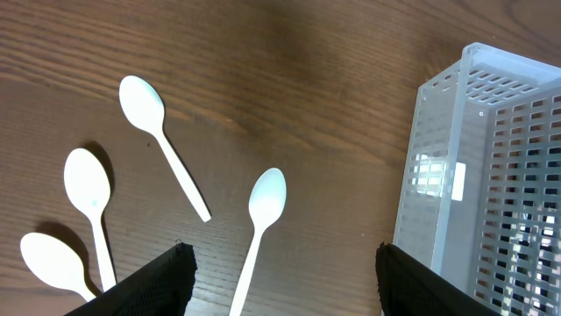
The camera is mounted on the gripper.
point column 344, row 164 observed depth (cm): 32.3
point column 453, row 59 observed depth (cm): 35.8
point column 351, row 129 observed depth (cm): 32.8
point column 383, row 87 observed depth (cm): 33.8
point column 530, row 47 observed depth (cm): 37.8
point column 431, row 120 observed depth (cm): 30.0
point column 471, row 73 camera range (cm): 29.4
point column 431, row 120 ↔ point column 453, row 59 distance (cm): 11.9
